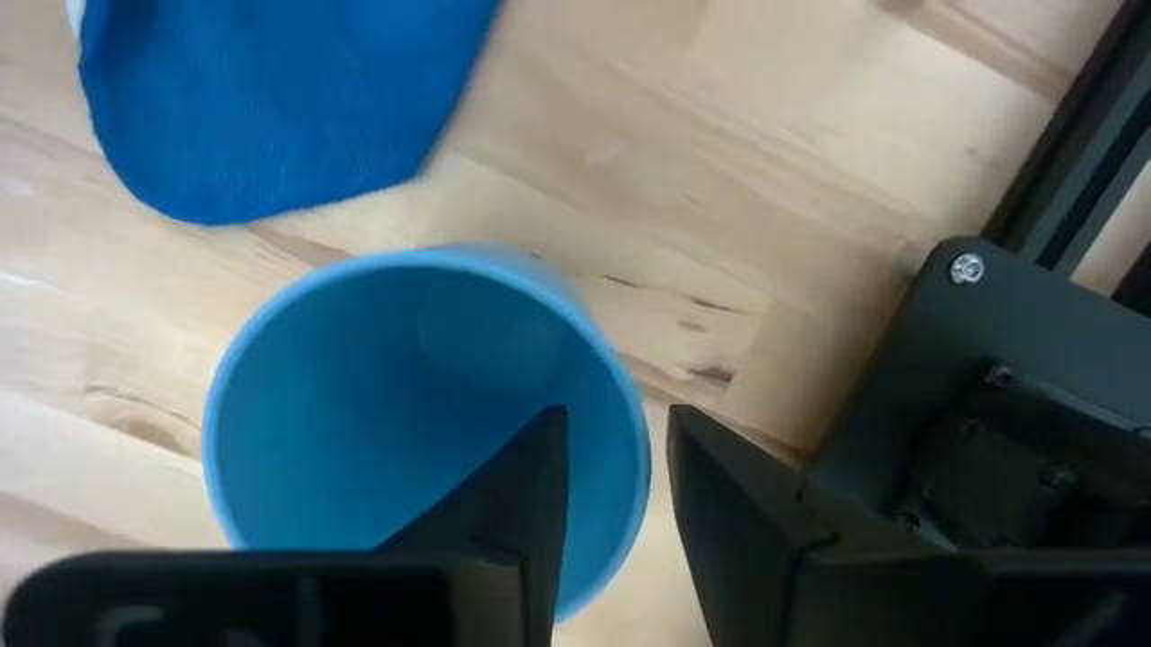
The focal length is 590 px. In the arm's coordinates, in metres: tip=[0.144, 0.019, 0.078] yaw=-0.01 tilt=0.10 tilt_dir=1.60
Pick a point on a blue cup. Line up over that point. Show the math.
Blue cup: pixel (389, 369)
Going straight down, the gripper lands at: (605, 314)
Error right in the picture: about -0.064 m
Error up in the picture: about -0.009 m
Picture right, in the arm's axes = (cos(yaw), sin(yaw)) = (cos(-0.01), sin(-0.01)) = (1.000, -0.010)
Picture up, in the arm's axes = (-sin(yaw), cos(yaw)) = (0.010, 1.000)
Move = error right * picture right + error up * picture up = -0.064 * (1.000, -0.010) + (-0.009) * (0.010, 1.000) = (-0.064, -0.008) m
Target = tip + move = (0.144, 0.019) + (-0.064, -0.008) = (0.080, 0.011) m
Length of the move = sqrt((-0.064)^2 + (-0.008)^2) = 0.064 m
Lined up before the move (within 0.02 m)? 0.064 >= 0.02, so no
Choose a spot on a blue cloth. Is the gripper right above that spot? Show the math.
Blue cloth: pixel (274, 101)
Going straight down, the gripper lands at: (605, 314)
Error right in the picture: about -0.100 m
Error up in the picture: about 0.067 m
Picture right, in the arm's axes = (cos(yaw), sin(yaw)) = (cos(-0.01), sin(-0.01)) = (1.000, -0.010)
Picture up, in the arm's axes = (-sin(yaw), cos(yaw)) = (0.010, 1.000)
Move = error right * picture right + error up * picture up = -0.100 * (1.000, -0.010) + 0.067 * (0.010, 1.000) = (-0.099, 0.068) m
Target = tip + move = (0.144, 0.019) + (-0.099, 0.068) = (0.045, 0.087) m
Length of the move = sqrt((-0.099)^2 + 0.068^2) = 0.120 m
Lined up (within 0.02 m)? 0.120 >= 0.02, so no
